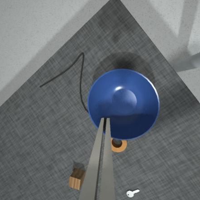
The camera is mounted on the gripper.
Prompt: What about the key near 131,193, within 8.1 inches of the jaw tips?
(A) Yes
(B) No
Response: (B) No

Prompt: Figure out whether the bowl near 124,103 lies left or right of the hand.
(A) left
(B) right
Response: (B) right

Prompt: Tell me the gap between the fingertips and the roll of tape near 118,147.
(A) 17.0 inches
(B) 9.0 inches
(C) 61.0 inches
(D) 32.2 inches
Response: (B) 9.0 inches

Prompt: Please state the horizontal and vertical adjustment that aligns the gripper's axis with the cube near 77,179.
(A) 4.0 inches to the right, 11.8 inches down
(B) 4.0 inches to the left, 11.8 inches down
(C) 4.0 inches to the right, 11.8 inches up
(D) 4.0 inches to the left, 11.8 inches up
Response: (B) 4.0 inches to the left, 11.8 inches down

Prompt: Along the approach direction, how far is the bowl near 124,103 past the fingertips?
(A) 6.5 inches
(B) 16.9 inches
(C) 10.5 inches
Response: (A) 6.5 inches

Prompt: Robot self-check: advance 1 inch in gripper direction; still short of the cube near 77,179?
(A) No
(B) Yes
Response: (B) Yes

